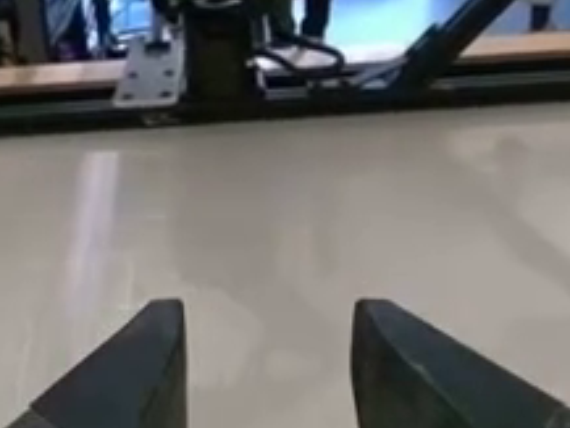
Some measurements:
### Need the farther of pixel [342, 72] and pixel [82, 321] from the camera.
Pixel [342, 72]

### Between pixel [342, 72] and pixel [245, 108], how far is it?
Approx. 3.6 inches

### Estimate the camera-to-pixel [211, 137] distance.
Approx. 24.9 inches

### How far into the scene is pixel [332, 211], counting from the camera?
Approx. 20.6 inches

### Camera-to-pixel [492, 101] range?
Approx. 26.4 inches

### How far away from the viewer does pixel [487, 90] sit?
Approx. 26.3 inches

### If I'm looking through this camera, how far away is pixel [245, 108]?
Approx. 25.7 inches

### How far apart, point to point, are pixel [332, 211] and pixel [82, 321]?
Approx. 6.8 inches

